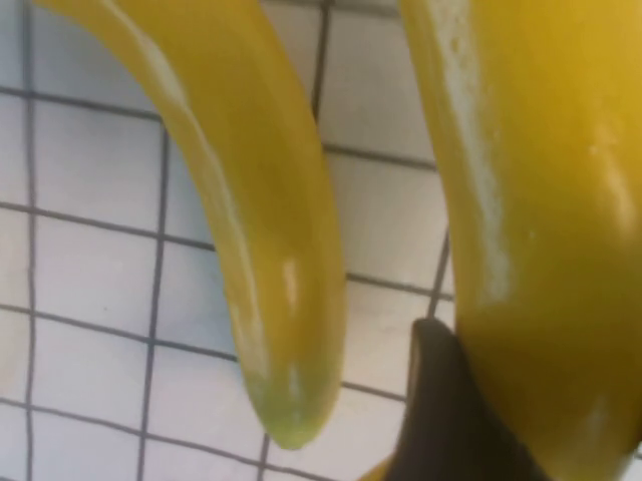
estimated 3D distance, the point at (x=155, y=364) to the point at (x=297, y=175) (centimeters) = 10.8
range to the point at (x=192, y=50) (centimeters) = 15.5
deeper object, the point at (x=239, y=291) vs the point at (x=330, y=456) = point at (x=330, y=456)
distance from camera to the point at (x=133, y=341) (centimeters) = 23.3
viewer distance to the point at (x=297, y=175) (centimeters) = 16.7
the point at (x=246, y=189) observed depth (centimeters) = 16.5
